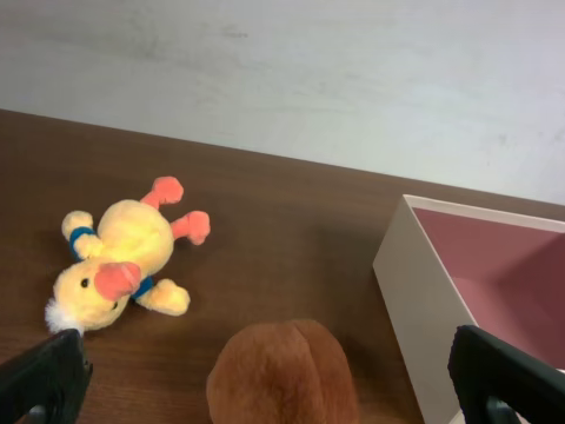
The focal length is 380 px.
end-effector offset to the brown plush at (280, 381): Right 4 millimeters, down 85 millimeters and forward 62 millimeters.
